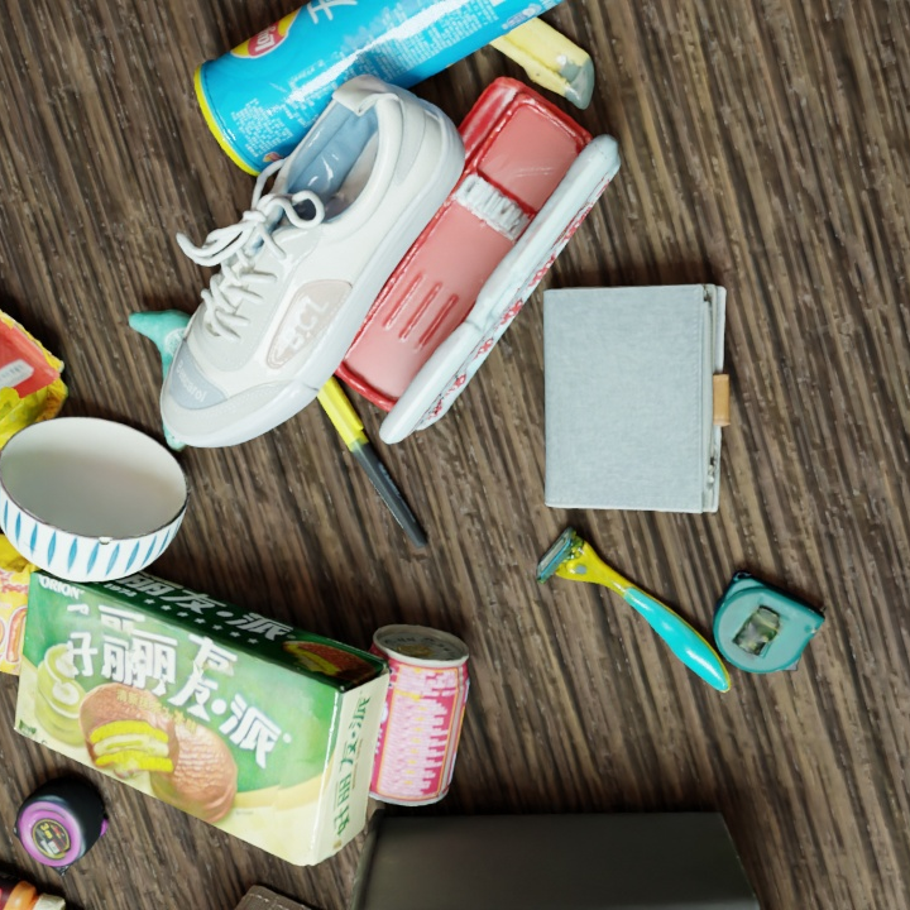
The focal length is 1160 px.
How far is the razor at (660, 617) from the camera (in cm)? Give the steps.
Edge pixels: (549, 548), (724, 691)
Real size across the line of sight ≈ 13.6 cm
Size in pixels = √((724 − 549)² + (691 − 548)²) = 226 px
Distance = focal length × real size ÷ size in pixels = 1160 × 13.6 ÷ 226 = 69.8 cm
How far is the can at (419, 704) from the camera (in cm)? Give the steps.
Edge pixels: (420, 625), (418, 805)
Real size across the line of sight ≈ 11.2 cm
Size in pixels = √((420 − 418)² + (805 − 625)²) = 180 px
Distance = focal length × real size ÷ size in pixels = 1160 × 11.2 ÷ 180 = 72.2 cm
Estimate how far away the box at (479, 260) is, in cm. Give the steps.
Edge pixels: (583, 128), (379, 433)
Real size across the line of sight ≈ 20.6 cm
Size in pixels = √((583 − 379)² + (433 − 128)²) = 367 px
Distance = focal length × real size ÷ size in pixels = 1160 × 20.6 ÷ 367 = 65.1 cm
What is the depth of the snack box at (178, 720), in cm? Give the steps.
Edge pixels: (21, 649), (372, 774)
Real size across the line of sight ≈ 23.1 cm
Size in pixels = √((372 − 21)² + (774 − 649)²) = 373 px
Distance = focal length × real size ÷ size in pixels = 1160 × 23.1 ÷ 373 = 71.8 cm
